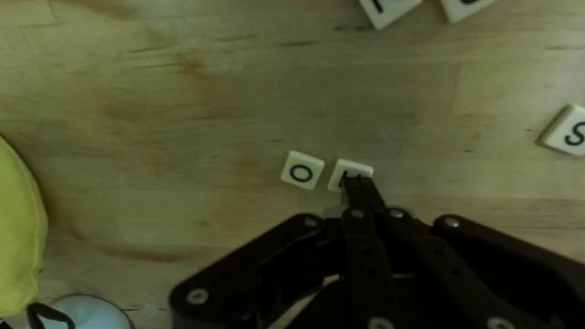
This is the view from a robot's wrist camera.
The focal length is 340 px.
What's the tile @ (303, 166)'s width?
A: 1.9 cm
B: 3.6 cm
A
